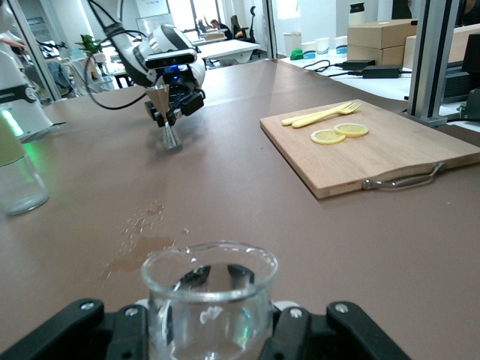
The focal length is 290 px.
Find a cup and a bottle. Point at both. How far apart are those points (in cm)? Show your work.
Cup: pixel (211, 305), depth ≈ 10.8 cm
Bottle: pixel (24, 191), depth ≈ 46.6 cm
Difference in the image plane ≈ 34.3 cm
Depth difference = 46.6 - 10.8 = 35.8 cm
Straight-line distance = sqrt(difference in the image plane^2 + depth difference^2) = sqrt(34.3^2 + 35.8^2) = 49.6 cm
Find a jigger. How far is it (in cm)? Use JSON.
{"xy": [157, 93], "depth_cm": 51.7}
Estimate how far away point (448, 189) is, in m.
0.352
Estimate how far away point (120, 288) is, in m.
0.294
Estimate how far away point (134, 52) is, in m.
0.658
